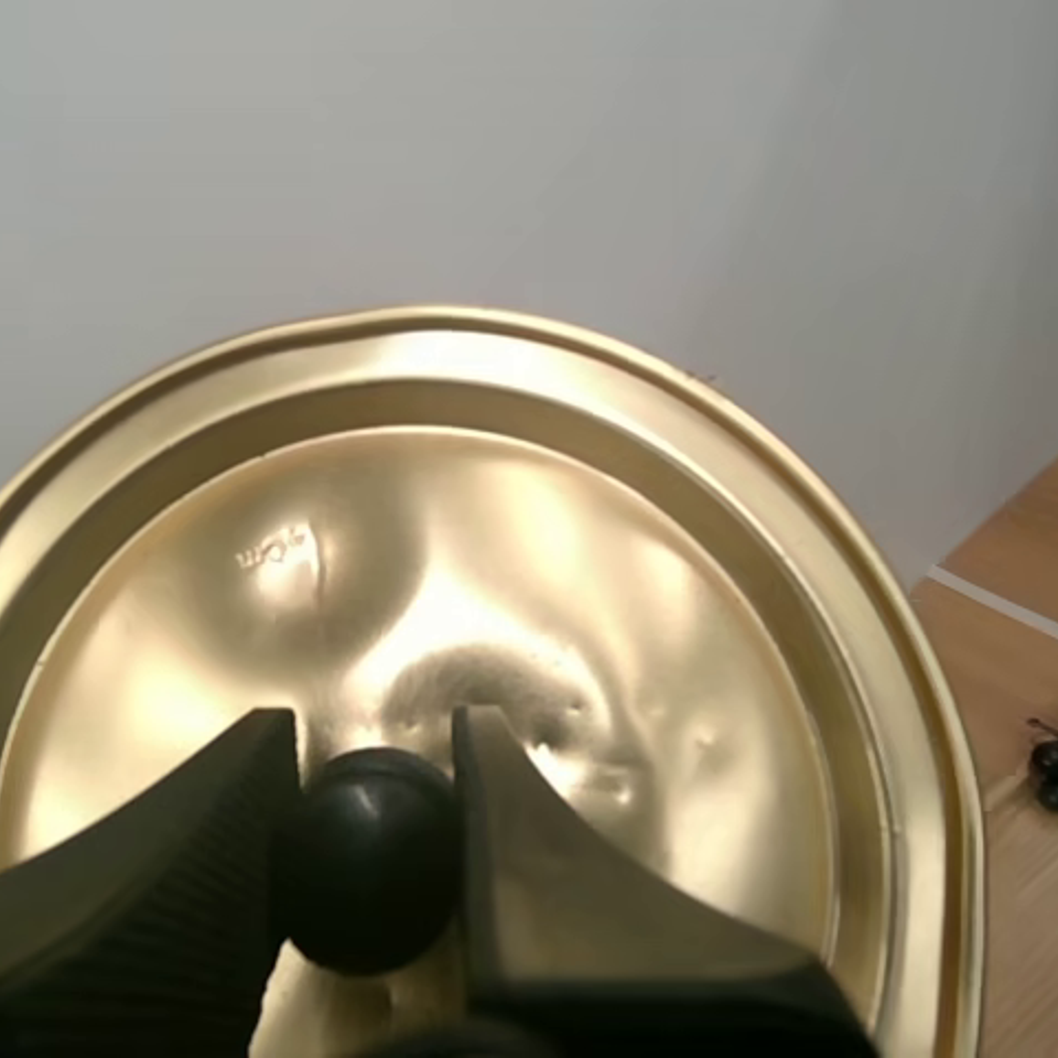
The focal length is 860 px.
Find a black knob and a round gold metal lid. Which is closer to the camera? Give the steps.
Black knob: at (366, 858), depth ≈ 10.7 cm
Round gold metal lid: at (371, 523), depth ≈ 14.2 cm
Comparison: 10.7 < 14.2
Closer to the camera: black knob
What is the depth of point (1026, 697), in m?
0.591
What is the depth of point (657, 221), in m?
0.405
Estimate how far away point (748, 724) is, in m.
0.132
